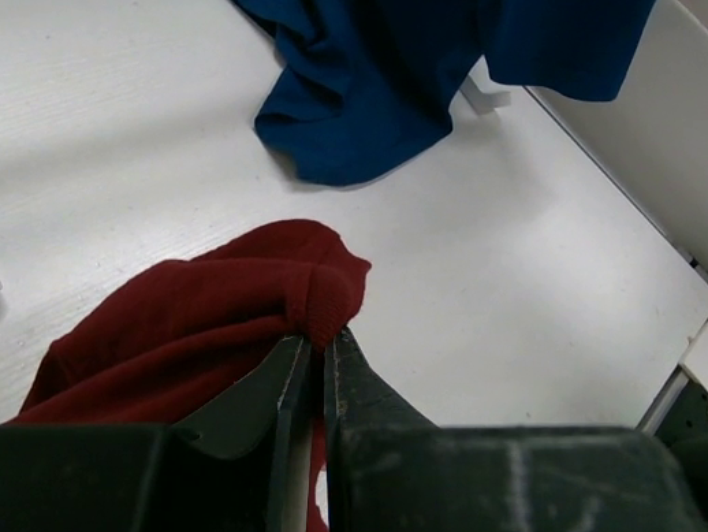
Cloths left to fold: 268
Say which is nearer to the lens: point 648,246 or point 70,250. point 70,250
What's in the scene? A dark gripper is pinching a dark red piece of fabric above a white surface. A blue piece of fabric lies near the top of the view, and a pale panel runs along the right side.
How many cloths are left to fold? There are 268 cloths left to fold.
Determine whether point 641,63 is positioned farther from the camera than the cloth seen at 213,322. yes
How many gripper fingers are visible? Two fingers
